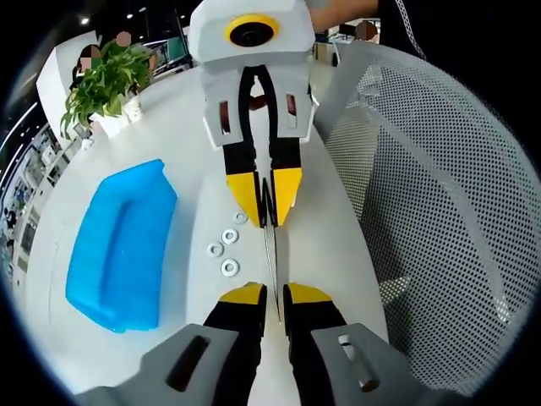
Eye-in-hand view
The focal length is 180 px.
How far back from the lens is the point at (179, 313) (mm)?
114 millimeters
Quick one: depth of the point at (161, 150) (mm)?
262 millimeters
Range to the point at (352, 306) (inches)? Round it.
4 inches
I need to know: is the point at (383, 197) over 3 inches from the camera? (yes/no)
Yes
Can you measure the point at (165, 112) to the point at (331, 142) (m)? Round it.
0.46 meters
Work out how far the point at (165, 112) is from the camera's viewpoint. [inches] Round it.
16 inches
